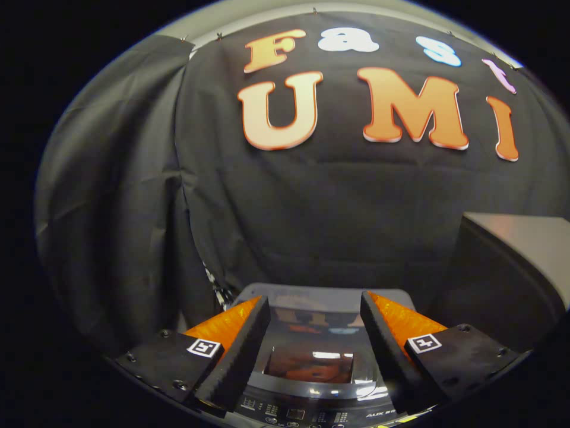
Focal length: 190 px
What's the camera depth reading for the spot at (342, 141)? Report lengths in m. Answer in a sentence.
It's roughly 0.38 meters from the lens.
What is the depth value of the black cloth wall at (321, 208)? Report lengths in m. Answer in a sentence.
Its depth is about 0.43 meters.
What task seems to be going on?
Positioning a gripper over a dark appliance-like device
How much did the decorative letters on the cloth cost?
The photo can't show what the letters cost.
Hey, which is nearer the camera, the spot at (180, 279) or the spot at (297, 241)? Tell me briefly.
The spot at (297, 241), I think.
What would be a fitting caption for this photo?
A fisheye view past two gripper fingers toward a black cloth backdrop with colorful letters.
